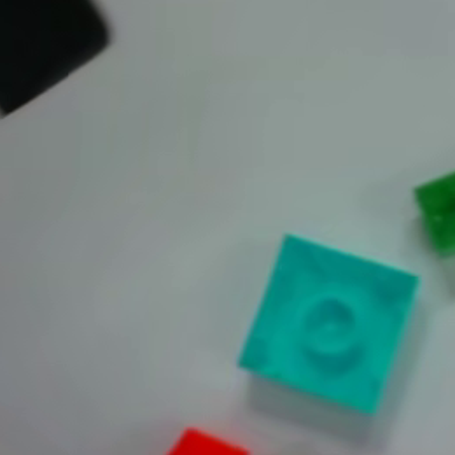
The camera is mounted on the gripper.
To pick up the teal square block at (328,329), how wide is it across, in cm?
3.0 cm
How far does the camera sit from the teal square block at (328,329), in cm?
23.8 cm
